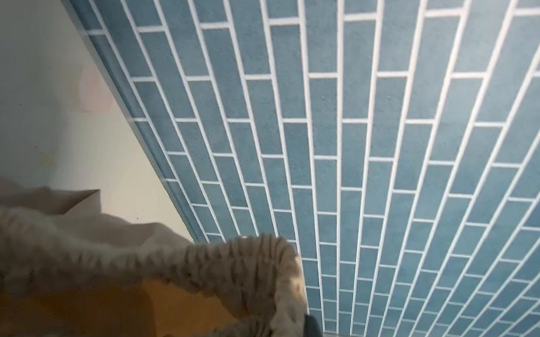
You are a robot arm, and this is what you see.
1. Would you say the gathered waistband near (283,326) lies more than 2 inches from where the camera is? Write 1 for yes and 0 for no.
1
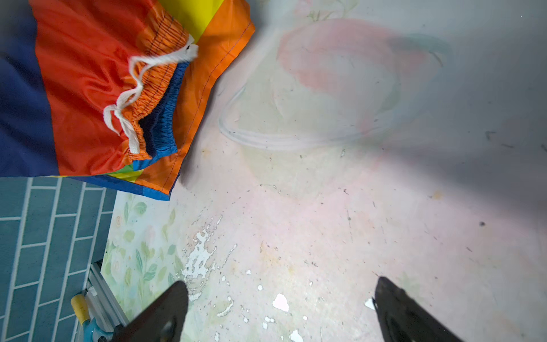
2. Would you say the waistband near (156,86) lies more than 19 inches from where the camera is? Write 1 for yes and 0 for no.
0
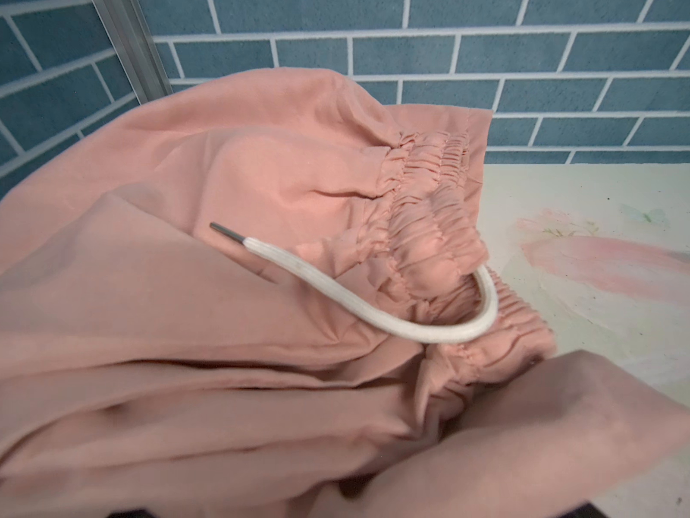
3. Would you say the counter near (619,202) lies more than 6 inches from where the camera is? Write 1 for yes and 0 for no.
1
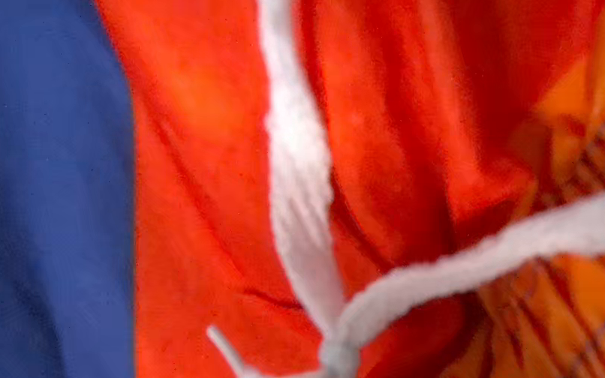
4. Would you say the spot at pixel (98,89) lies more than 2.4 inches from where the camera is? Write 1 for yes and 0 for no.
1
